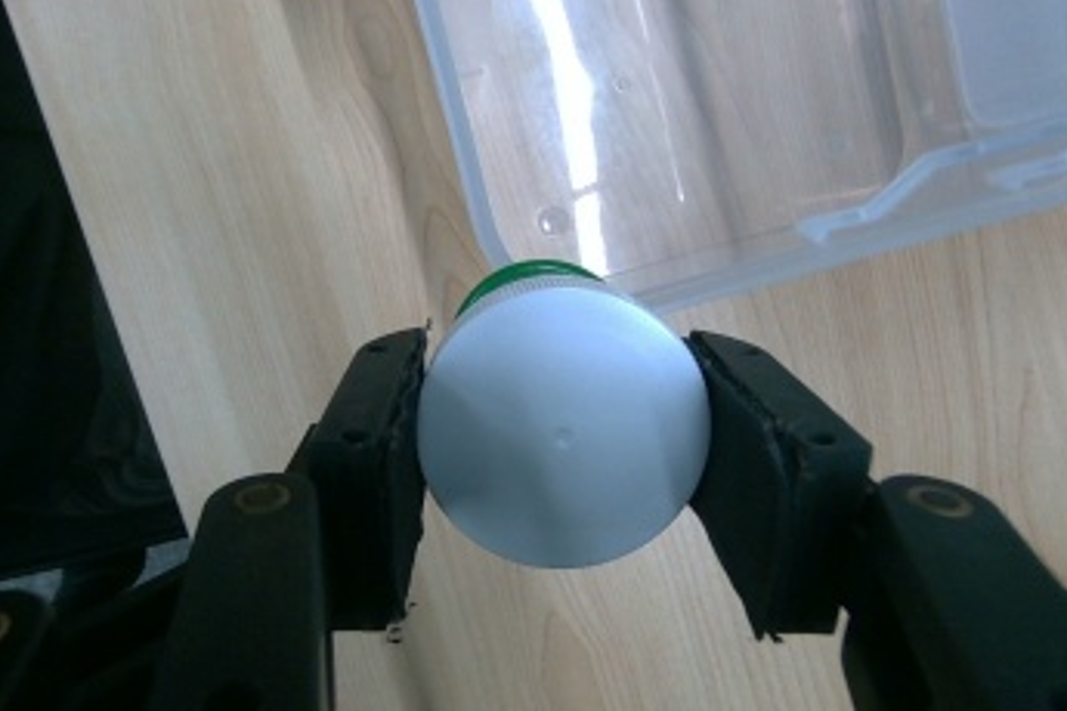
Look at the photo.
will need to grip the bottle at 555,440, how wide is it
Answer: 0.040m
